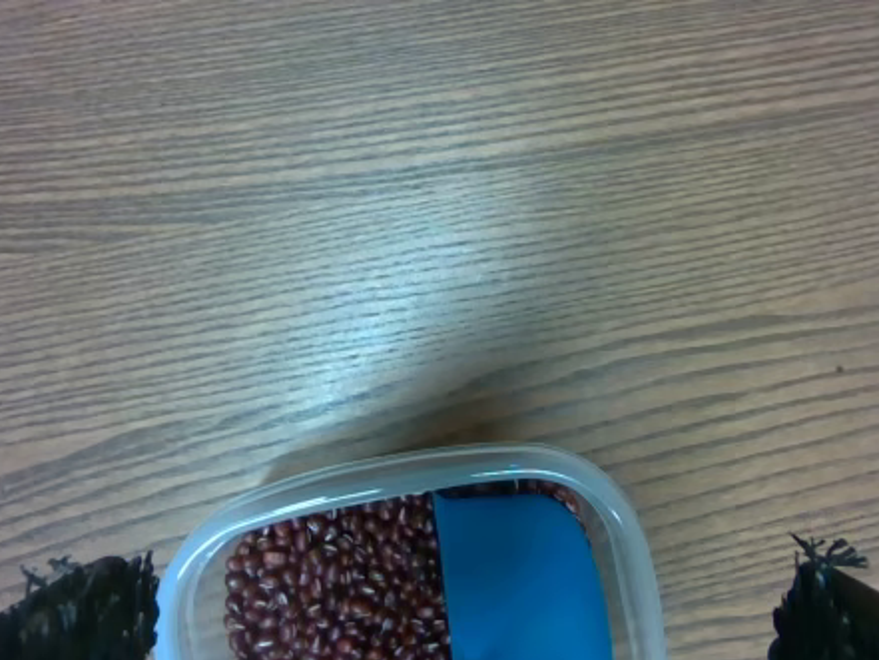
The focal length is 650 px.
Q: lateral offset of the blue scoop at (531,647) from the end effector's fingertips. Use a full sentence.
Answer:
The left/right gap between the gripper fingers and the blue scoop at (531,647) measures 1.6 cm right.
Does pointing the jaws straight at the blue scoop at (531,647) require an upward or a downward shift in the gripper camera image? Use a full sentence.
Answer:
For the fingers to point right at the blue scoop at (531,647), the wrist-cam view says move down.
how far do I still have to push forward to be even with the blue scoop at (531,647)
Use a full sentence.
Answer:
Along the tool axis, the blue scoop at (531,647) sits beyond the tool tip by 6.3 cm.
